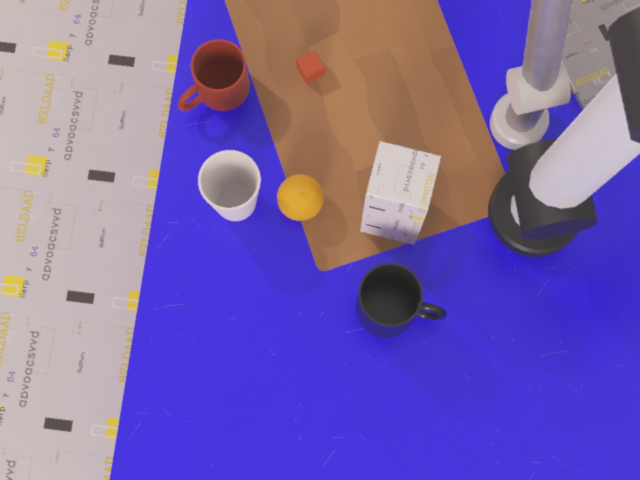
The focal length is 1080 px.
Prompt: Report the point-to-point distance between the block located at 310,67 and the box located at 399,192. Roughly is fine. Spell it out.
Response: Thirty centimetres

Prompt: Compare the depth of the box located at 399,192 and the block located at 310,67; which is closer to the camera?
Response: The box

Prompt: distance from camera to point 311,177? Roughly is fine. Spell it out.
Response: One hundred forty-five centimetres

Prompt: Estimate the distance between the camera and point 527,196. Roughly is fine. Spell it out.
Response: One hundred thirty-three centimetres

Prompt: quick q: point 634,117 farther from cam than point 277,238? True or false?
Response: False

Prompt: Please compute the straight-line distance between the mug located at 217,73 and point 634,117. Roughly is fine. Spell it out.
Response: Seventy-one centimetres

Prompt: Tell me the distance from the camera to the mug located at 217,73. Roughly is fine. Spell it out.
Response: One hundred fifty-two centimetres

